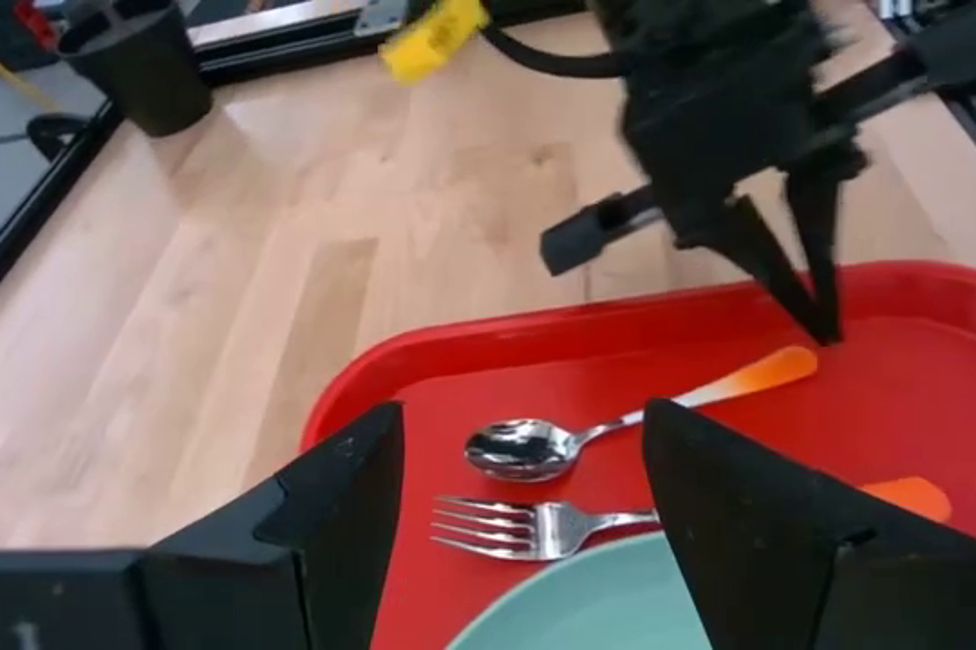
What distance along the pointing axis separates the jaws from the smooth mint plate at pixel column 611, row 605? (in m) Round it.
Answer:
0.07m
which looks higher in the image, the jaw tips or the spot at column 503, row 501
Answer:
The jaw tips
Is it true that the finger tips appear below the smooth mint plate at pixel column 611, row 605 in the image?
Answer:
No
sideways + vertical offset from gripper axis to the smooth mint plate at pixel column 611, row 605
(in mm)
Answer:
Right by 43mm; down by 116mm
